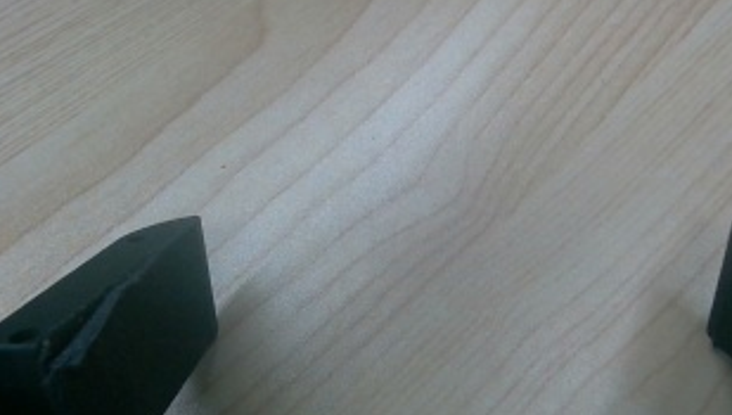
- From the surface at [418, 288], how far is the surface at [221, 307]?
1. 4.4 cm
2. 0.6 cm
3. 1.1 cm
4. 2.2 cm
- 1
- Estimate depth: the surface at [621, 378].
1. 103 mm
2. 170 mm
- 1
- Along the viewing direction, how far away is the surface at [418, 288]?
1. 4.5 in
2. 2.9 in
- 1
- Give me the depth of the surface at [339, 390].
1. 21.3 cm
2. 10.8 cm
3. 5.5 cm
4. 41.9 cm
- 2
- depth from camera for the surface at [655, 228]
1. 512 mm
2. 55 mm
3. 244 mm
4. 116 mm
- 4
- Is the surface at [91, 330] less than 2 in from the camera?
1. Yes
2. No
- 2
